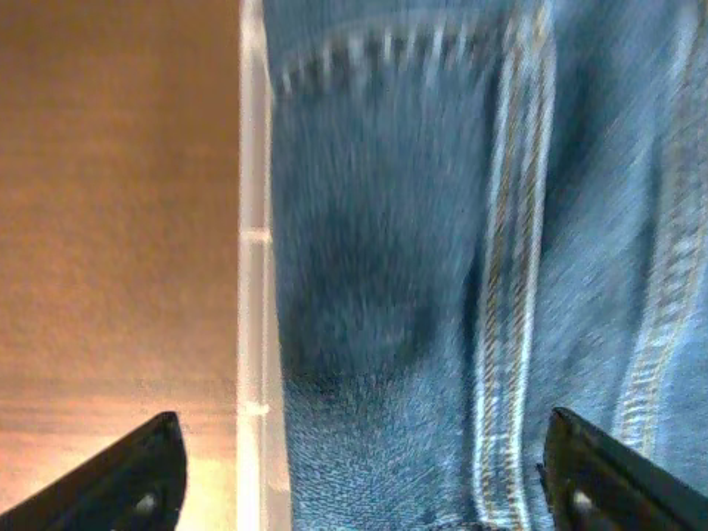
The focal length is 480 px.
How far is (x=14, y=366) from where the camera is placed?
29.7cm

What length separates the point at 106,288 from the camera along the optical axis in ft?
0.949

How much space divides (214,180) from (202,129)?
0.101 feet

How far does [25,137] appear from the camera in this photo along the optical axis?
29.1 centimetres

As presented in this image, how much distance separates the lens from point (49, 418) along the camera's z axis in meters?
0.296

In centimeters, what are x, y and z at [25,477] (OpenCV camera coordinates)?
(-20.2, 13.1, 29.9)

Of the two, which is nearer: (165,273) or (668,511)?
(668,511)

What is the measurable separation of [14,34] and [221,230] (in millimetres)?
173

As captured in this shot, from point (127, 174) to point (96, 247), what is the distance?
1.85 inches

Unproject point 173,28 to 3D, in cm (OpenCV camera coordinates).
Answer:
(-10.5, -13.7, 28.0)

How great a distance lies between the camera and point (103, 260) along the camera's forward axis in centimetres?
28.9

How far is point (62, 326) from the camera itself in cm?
29.3

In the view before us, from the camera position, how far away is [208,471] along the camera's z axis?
28.7 centimetres

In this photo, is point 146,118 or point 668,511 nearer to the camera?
point 668,511

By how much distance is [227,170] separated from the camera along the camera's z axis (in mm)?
280

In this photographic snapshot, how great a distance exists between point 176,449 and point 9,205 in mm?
274
